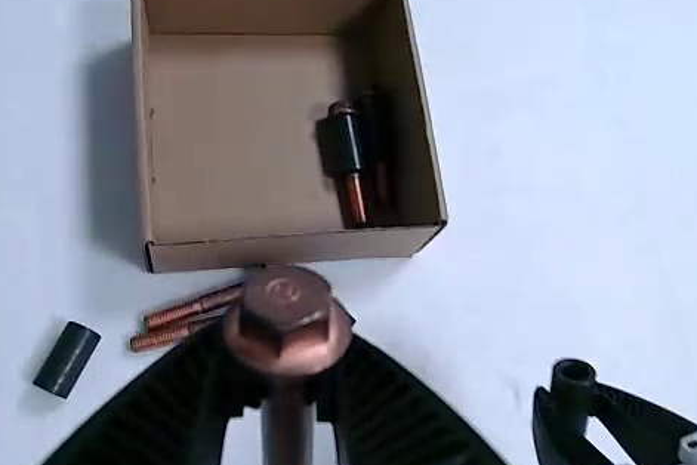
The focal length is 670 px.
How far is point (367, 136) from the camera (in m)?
0.40
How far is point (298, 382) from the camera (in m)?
0.12
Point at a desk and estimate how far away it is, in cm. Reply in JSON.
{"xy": [611, 181], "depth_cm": 43.5}
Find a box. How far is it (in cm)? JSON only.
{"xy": [287, 107], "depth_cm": 41.2}
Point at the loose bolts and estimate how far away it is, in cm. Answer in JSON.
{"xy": [176, 314], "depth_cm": 35.3}
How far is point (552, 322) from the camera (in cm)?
39.1
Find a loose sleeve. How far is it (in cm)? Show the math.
Pixel: (68, 360)
Opposite edges: (51, 350), (83, 369)
Size in the image = √((83 − 51)² + (369 − 350)²) = 37 px
Physical size ≈ 1.9 cm
Distance from the camera = focal length × physical size / size in the image = 670 × 1.9 / 37 = 34.4 cm
